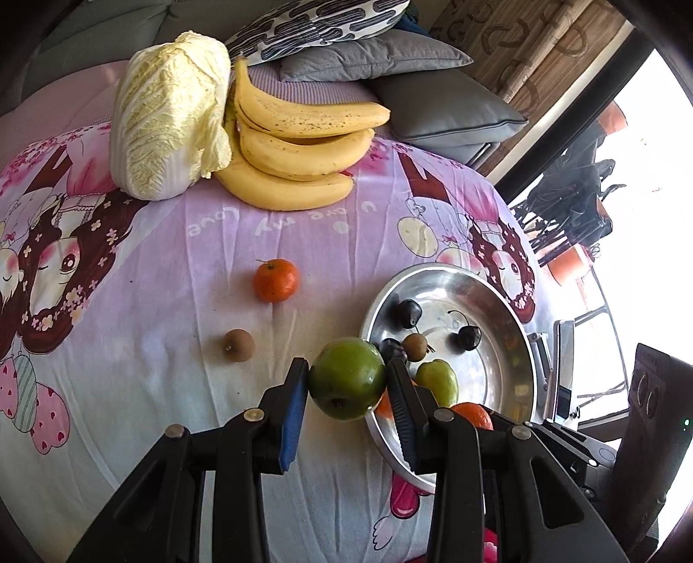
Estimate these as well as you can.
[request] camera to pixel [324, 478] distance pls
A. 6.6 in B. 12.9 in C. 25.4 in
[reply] A.
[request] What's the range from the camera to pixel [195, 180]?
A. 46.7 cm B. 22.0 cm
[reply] B.
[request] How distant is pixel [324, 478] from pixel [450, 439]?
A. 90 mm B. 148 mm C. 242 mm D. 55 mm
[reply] B.
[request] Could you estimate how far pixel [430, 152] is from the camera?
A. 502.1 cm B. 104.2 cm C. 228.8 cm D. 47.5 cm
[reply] D.
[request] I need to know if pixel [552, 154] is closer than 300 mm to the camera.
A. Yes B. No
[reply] B.
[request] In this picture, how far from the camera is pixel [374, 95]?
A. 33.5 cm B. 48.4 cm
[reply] B.
